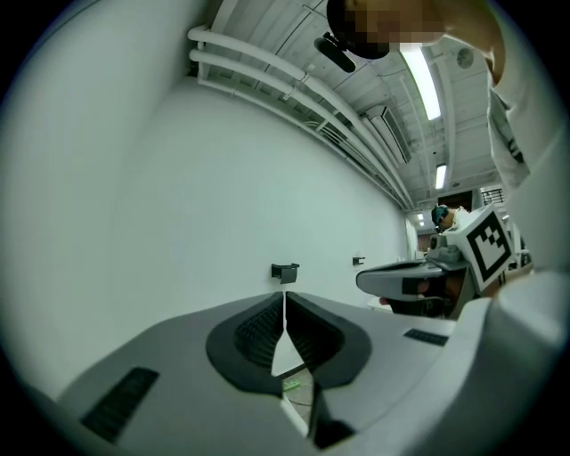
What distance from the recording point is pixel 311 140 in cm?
148.9

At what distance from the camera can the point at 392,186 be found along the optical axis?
2525 millimetres

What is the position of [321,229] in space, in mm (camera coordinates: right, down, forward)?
(368, 23, 1298)

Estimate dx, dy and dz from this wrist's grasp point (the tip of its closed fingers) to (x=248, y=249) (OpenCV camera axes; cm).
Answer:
(-24.2, 10.0, 76.7)

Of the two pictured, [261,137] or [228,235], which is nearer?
[228,235]

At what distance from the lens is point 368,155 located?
5.581ft

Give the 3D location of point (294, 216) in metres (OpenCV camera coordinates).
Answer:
(0.089, -0.086, 1.134)

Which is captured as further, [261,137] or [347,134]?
[347,134]

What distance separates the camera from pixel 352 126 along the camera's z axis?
137.1cm

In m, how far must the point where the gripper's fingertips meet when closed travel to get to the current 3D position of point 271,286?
0.90

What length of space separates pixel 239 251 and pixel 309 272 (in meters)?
0.64

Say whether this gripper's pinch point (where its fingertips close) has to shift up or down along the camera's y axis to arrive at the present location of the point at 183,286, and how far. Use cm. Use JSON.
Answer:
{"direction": "down", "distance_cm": 28.6}

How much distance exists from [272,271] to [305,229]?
18.40 inches

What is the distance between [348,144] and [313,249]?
1.64 metres

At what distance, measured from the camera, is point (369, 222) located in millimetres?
2011

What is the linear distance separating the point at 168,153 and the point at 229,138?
46.7cm

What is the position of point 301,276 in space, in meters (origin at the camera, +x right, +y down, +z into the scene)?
(0.148, 0.418, 1.083)

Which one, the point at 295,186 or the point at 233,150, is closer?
the point at 233,150

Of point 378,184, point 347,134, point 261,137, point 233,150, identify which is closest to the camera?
point 233,150

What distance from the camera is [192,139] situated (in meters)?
0.75

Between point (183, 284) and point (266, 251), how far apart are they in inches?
22.62

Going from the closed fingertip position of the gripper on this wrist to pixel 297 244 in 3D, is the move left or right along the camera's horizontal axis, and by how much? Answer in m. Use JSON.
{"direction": "right", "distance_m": 0.102}

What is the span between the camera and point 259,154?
1.04 meters

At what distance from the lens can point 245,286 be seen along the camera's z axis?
822 mm

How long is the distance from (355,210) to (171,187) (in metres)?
2.06

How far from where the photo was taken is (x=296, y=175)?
1.23m

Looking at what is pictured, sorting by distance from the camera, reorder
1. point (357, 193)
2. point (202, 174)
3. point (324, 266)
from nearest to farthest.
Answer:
point (202, 174) → point (324, 266) → point (357, 193)
